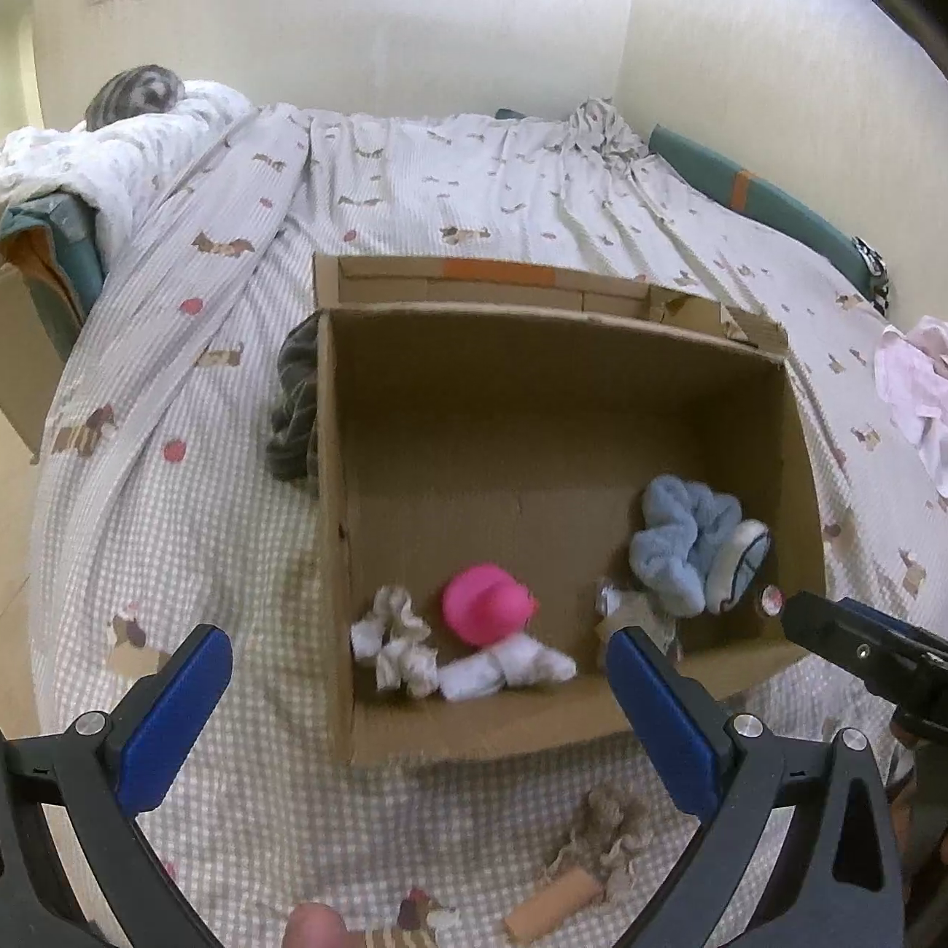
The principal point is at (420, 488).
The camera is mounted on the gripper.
Give the 3D coordinates of the pink toy relative to the camera origin, in cm, with the axis convention x forward, y left, z up.
Answer: 22.8, -3.5, -5.5
Estimate the camera-relative 3D coordinates of the cream patterned scrunchie. Units: cm. Axes: x forward, y left, z up.
Answer: 21.9, 1.0, -7.6
